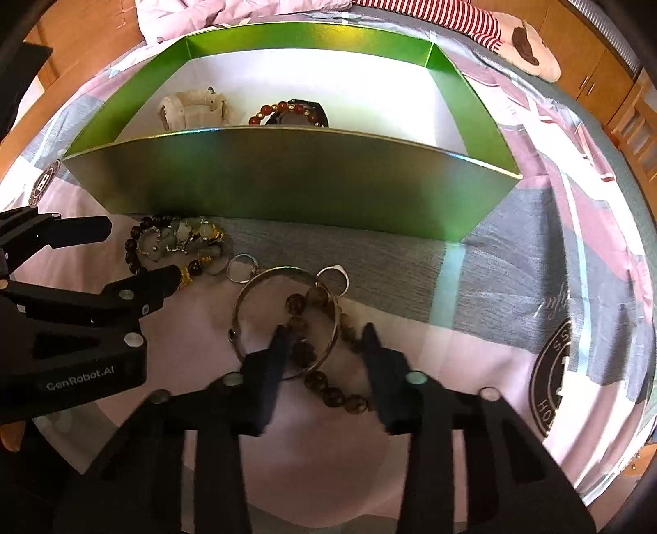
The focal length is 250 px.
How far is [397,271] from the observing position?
144mm

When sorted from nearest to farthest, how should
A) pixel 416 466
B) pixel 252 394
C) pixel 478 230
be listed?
pixel 416 466 → pixel 252 394 → pixel 478 230

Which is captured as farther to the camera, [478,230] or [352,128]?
[352,128]

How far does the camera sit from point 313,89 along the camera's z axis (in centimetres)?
21.1

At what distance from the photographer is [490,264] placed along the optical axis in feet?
0.490

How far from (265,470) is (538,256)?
9.63 inches

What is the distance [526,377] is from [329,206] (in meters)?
0.175

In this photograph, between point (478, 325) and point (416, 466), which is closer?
point (416, 466)

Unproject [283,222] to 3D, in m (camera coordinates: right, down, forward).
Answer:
(-0.025, -0.027, 0.151)

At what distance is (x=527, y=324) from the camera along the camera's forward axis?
0.443 feet

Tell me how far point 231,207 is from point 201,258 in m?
0.035

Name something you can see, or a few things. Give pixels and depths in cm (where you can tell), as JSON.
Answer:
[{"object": "bedspread", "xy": [534, 263], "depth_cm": 15.2}, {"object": "silver bangle", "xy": [288, 321]}, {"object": "brown bead bracelet", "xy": [316, 380]}]

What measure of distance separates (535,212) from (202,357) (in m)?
0.281

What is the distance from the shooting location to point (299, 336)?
127 millimetres

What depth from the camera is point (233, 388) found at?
7.3 centimetres

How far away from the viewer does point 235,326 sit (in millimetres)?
127

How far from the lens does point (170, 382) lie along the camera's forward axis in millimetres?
112

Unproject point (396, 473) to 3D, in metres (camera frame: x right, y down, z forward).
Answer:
(0.039, 0.113, 0.100)
